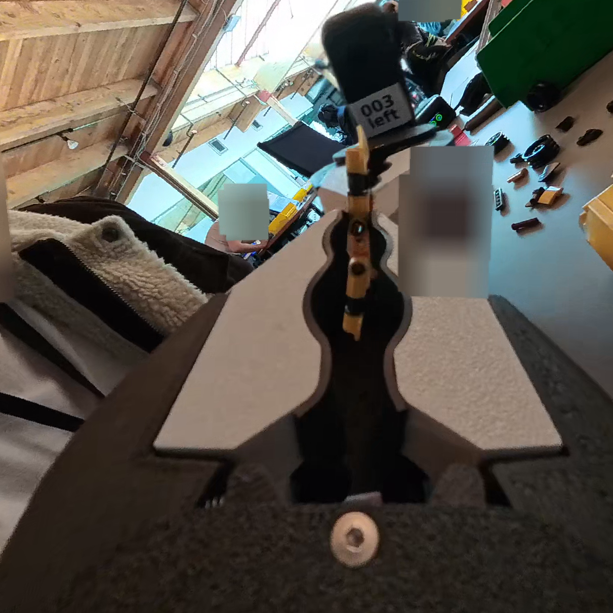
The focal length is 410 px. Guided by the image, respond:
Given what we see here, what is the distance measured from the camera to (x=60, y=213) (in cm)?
41.4

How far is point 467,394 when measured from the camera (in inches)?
2.79

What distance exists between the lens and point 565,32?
1.232 feet

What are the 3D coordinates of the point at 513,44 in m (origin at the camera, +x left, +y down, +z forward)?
(-0.234, -0.295, 0.399)

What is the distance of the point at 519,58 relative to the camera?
40.8 cm

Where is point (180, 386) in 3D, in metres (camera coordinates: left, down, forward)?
(0.021, 0.014, 0.080)

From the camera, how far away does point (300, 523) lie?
5.5 cm

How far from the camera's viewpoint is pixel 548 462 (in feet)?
0.20

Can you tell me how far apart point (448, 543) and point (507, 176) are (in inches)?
17.03

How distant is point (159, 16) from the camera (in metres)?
4.25

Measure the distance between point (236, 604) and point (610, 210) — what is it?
194mm

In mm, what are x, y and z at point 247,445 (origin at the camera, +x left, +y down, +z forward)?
(8, 21, 69)

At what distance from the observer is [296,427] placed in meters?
0.07

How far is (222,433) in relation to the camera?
71 mm
